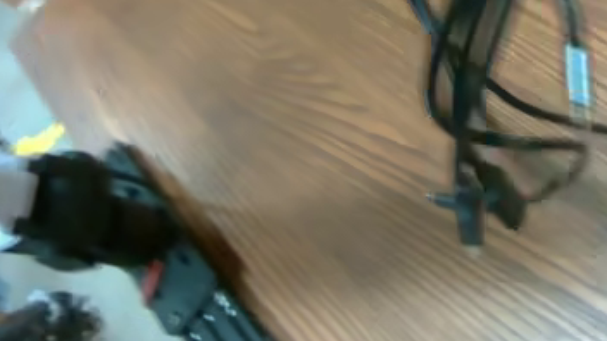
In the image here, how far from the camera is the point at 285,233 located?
52.2 cm

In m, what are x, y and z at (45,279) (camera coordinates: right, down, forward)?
(-0.869, 0.368, 2.065)

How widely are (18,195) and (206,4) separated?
13.93 inches

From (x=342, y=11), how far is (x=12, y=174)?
0.33m

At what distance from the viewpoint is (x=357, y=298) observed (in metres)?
0.46

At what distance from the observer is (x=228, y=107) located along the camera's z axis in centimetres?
61.5

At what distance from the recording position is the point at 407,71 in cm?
50.3

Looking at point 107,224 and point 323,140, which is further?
point 323,140

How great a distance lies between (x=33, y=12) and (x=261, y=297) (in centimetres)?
67.4

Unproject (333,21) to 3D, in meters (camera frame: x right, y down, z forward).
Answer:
(0.032, -0.155, 0.572)

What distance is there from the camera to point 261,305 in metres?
0.51

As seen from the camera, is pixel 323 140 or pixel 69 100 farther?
pixel 69 100

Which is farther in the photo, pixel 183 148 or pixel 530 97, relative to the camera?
pixel 183 148

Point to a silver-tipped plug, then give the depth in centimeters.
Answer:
[578, 80], 41.3 centimeters

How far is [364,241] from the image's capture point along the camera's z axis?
1.559 ft

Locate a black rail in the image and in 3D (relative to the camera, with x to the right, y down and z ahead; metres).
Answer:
(240,333), at (-0.050, 0.135, 0.492)

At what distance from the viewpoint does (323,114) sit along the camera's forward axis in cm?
54.1

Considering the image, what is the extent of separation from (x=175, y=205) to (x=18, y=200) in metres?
0.19

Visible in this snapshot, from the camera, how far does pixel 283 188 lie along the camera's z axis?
54.0 cm
